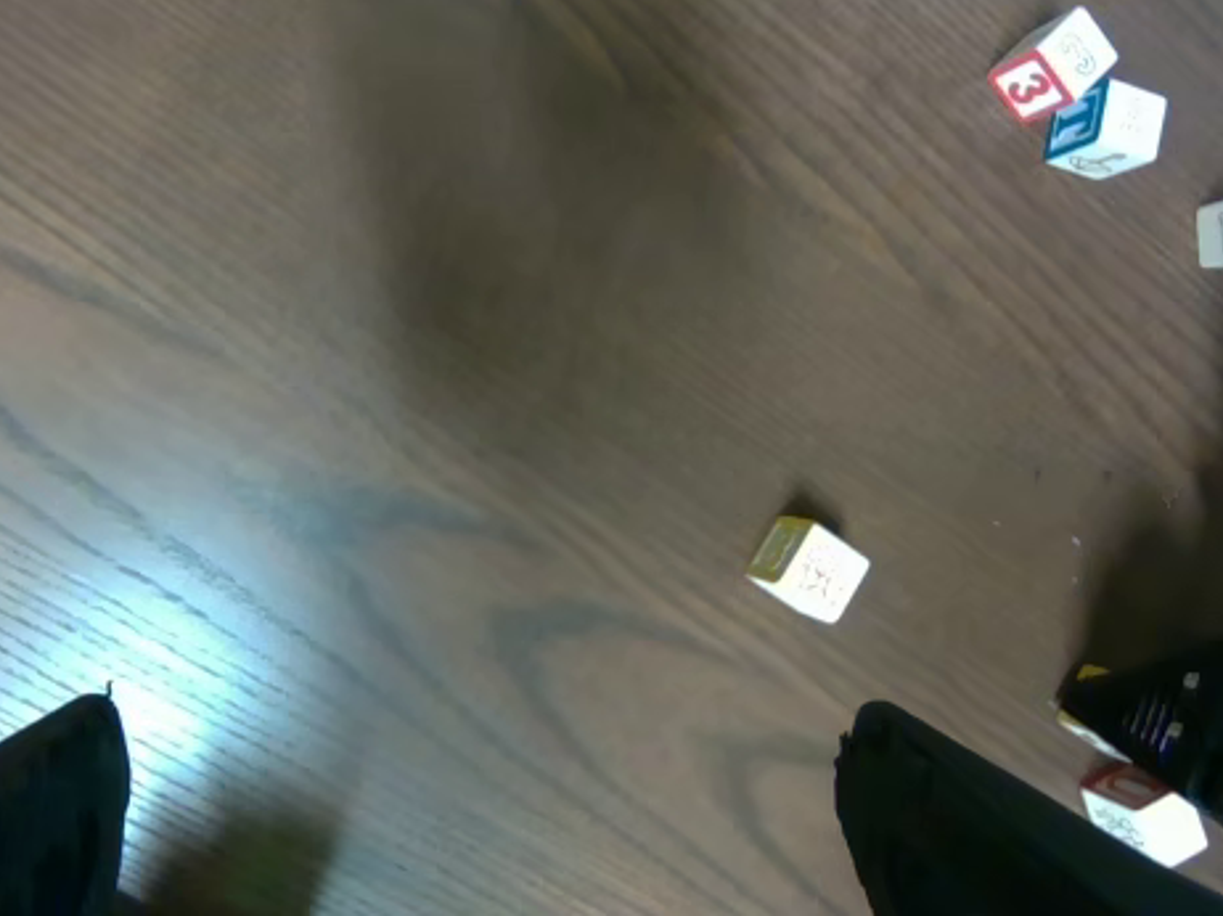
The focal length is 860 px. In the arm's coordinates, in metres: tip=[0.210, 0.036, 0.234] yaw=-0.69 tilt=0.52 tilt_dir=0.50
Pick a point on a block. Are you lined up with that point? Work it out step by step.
Block: at (806, 567)
Going straight down, the gripper lands at: (353, 541)
Error right in the picture ≈ 0.175 m
Error up in the picture ≈ -0.010 m
Picture right, in the arm's axes = (cos(yaw), sin(yaw)) = (cos(-0.69), sin(-0.69)) = (0.771, -0.637)
Picture up, in the arm's axes = (-sin(yaw), cos(yaw)) = (0.637, 0.771)
Move = error right · picture right + error up · picture up = 0.175 · (0.771, -0.637) + (-0.010) · (0.637, 0.771) = (0.129, -0.119) m
New position = tip + move = (0.210, 0.036) + (0.129, -0.119) = (0.339, -0.083) m
Distance to move = √(0.129² + (-0.119)²) = 0.176 m
Lined up (within 0.02 m)? 0.176 ≥ 0.02, so no
